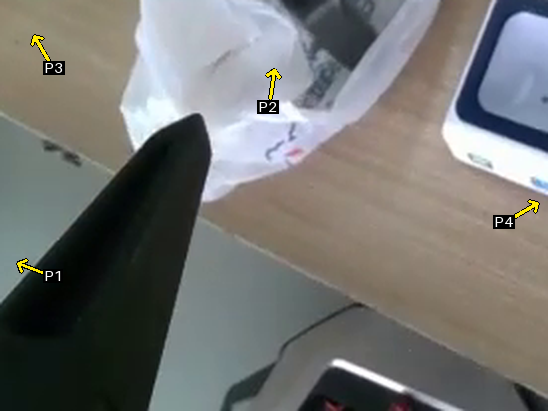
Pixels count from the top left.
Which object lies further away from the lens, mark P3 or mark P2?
mark P3
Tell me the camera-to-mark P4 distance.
Depth: 41.4 centimeters.
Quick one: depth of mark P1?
Close to 162.8 centimeters.
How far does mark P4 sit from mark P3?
51.4 centimeters or so.
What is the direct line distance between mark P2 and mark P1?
They're about 131.9 centimeters apart.
